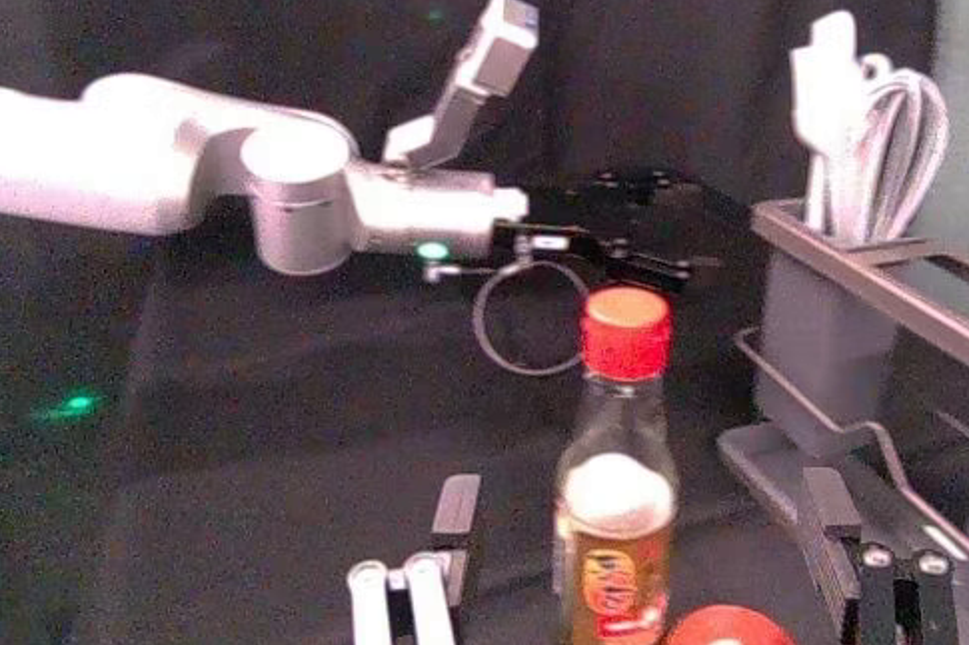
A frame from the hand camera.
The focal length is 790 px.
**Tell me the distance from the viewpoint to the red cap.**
About 27.2 centimetres from the camera.

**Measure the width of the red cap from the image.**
Best guess: 3.0 centimetres.

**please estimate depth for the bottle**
Close to 28.4 centimetres.

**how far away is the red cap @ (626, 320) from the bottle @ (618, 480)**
6.1 centimetres or so.

